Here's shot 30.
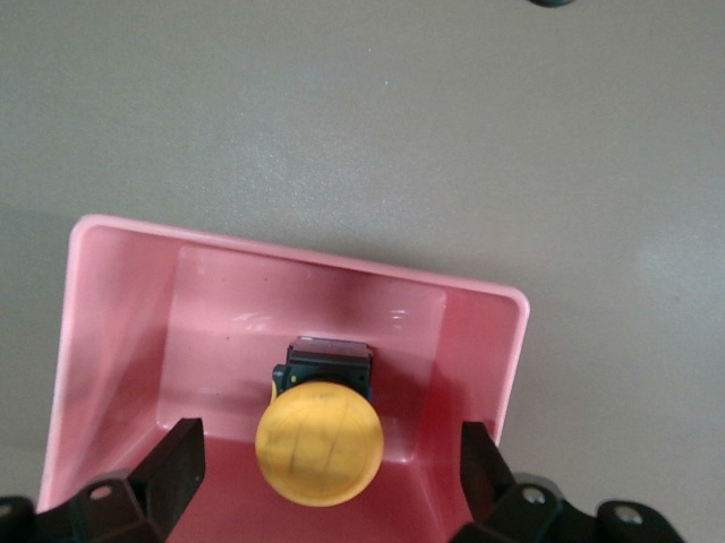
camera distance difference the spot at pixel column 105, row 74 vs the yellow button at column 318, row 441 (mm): 62
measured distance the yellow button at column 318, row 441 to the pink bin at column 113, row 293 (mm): 88
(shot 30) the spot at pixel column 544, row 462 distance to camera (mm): 224
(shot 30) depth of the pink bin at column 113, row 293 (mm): 151
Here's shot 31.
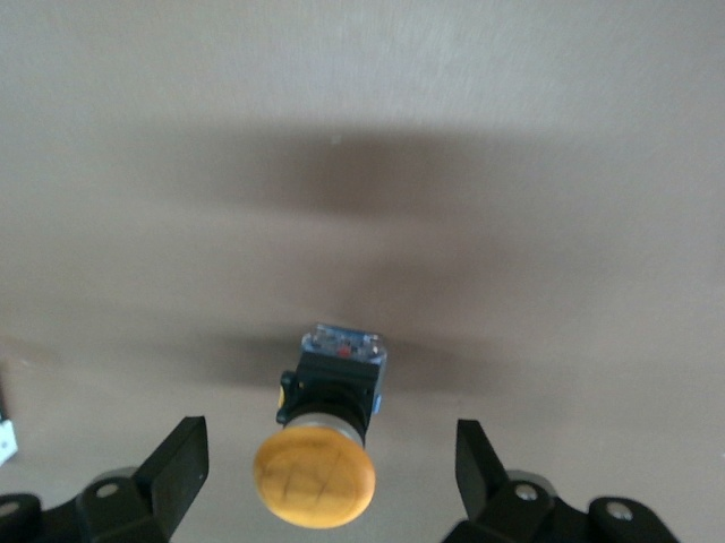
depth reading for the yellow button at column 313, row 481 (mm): 133
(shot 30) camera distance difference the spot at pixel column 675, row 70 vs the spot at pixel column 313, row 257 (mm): 72
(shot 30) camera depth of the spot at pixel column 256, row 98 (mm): 196
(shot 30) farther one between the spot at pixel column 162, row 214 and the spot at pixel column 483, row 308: spot at pixel column 162, row 214
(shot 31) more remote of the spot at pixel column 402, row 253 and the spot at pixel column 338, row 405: spot at pixel column 402, row 253
